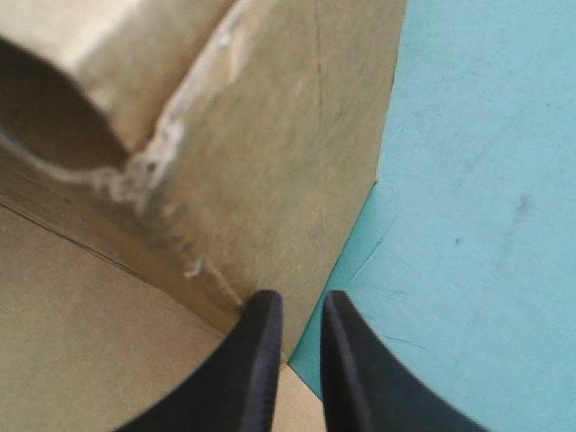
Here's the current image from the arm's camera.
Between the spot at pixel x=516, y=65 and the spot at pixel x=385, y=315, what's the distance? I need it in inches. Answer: 6.1
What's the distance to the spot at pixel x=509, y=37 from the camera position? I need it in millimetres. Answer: 267
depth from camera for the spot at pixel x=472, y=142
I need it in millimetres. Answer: 249
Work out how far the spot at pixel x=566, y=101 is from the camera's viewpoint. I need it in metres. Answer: 0.251
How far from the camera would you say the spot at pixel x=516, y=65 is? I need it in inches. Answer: 10.3
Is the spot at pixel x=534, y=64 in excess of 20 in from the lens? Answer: no
